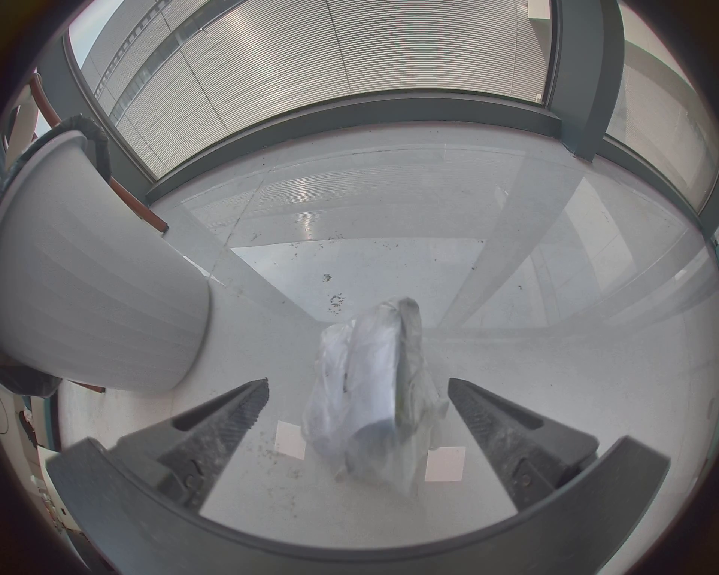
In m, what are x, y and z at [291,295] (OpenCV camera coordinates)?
(-0.073, 0.008, 0.204)

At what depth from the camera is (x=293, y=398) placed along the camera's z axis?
15.5 cm

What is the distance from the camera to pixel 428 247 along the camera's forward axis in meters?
0.201

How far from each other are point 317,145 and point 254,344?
440 millimetres

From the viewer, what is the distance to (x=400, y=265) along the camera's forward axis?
196mm

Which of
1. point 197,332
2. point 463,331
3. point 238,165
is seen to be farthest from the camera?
point 238,165

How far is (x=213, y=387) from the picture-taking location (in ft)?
0.556

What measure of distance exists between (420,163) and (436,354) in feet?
0.948

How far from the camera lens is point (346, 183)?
0.281 meters

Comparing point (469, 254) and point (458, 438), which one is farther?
point (469, 254)

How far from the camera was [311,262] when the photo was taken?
0.220m

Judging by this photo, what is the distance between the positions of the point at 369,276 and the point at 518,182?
28.0 cm

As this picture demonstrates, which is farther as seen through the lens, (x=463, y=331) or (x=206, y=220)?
(x=206, y=220)

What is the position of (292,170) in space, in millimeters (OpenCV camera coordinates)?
(-134, -236, 345)

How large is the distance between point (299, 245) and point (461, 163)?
287mm

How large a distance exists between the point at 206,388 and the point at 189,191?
68.3 cm

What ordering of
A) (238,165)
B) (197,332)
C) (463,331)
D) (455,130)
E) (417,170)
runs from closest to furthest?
(463,331) < (197,332) < (417,170) < (455,130) < (238,165)

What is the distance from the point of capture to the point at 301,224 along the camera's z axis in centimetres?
25.5

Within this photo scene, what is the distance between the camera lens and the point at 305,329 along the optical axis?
183 mm

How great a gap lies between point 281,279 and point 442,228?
19.5 cm

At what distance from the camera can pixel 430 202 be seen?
0.231 m

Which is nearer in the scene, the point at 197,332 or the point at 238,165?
the point at 197,332

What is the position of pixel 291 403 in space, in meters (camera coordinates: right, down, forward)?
(-0.060, 0.103, 0.153)
